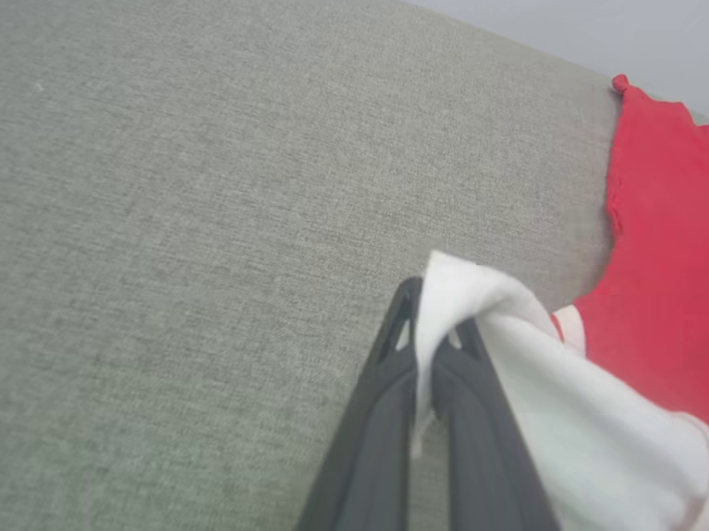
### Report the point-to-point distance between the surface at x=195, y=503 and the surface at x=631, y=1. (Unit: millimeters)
631 mm

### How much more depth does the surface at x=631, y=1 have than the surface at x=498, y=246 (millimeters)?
279 mm

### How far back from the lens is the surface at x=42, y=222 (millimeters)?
167 mm

